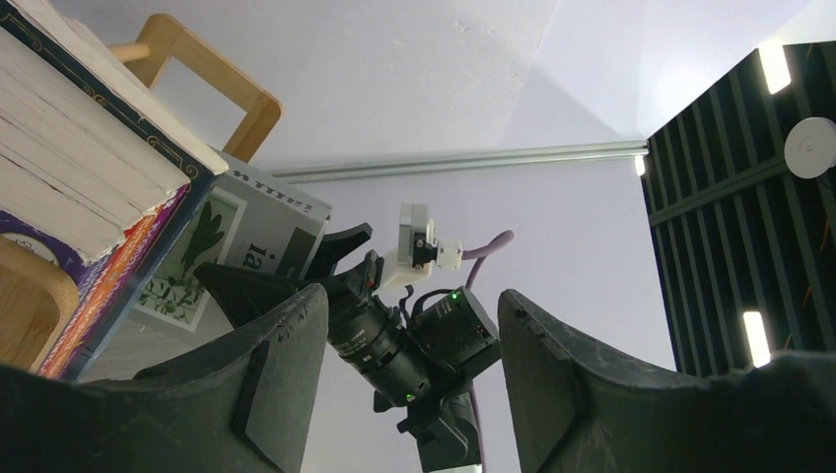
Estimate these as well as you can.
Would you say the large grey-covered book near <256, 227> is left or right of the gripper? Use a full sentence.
The lateral correction needed for the large grey-covered book near <256, 227> is to the left.
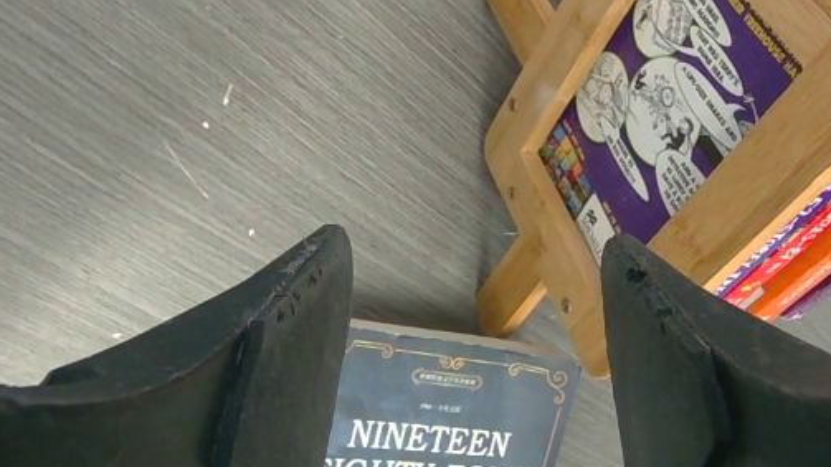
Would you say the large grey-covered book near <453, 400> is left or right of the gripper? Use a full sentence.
The lateral correction needed for the large grey-covered book near <453, 400> is to the left.
